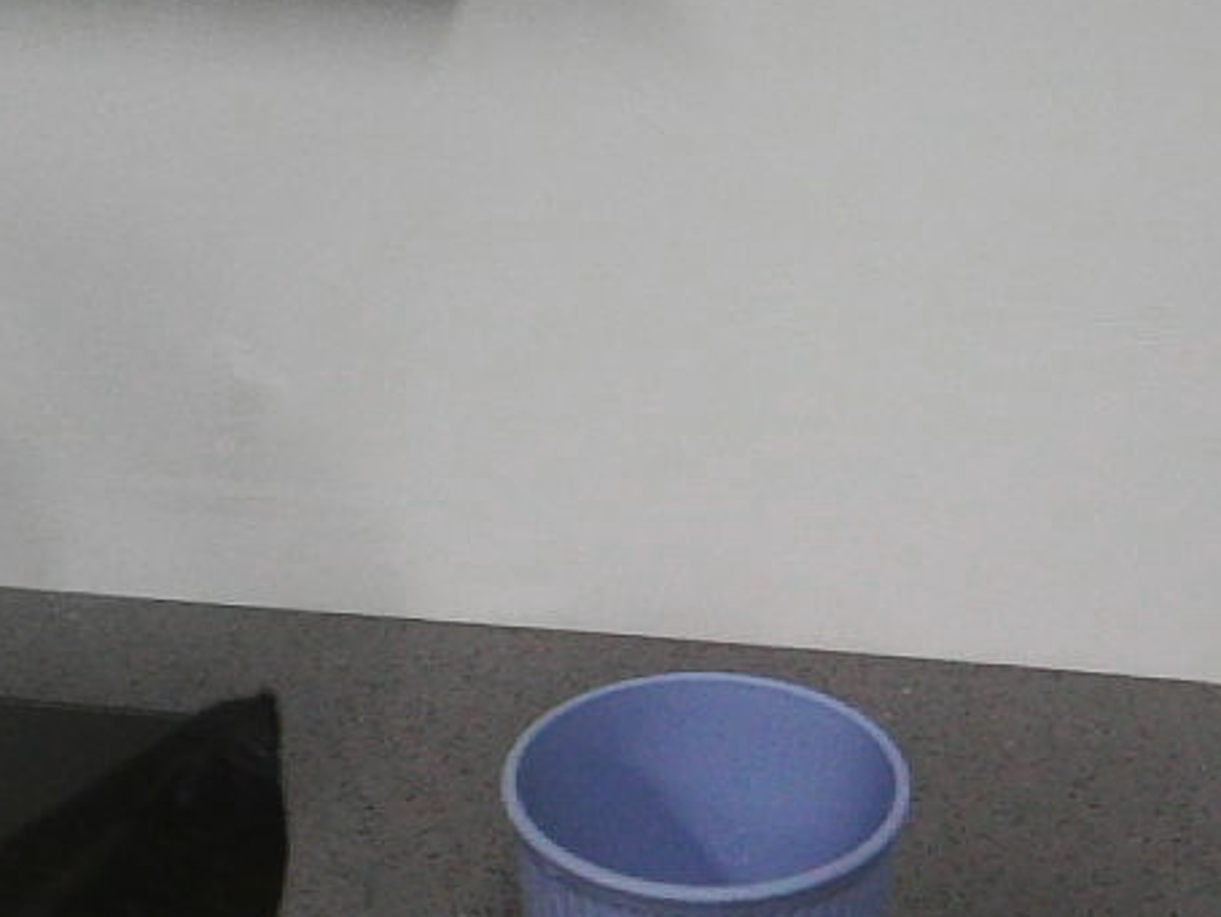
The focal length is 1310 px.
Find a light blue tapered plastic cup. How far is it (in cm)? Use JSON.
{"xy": [705, 818], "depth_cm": 30.6}
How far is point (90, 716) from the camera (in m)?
0.466
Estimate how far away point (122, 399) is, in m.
0.554
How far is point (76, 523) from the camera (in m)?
0.571
